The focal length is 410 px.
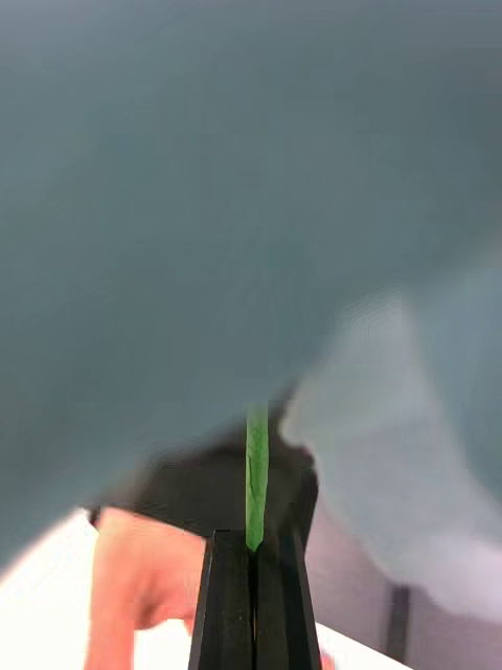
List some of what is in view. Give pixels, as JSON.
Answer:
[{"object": "thin green flower stem", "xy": [256, 477]}]

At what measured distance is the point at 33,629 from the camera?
43.2 centimetres

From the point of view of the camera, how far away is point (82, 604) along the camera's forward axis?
457mm

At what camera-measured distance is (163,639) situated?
429 mm

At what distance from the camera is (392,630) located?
43.9 cm

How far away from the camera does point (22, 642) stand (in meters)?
0.421
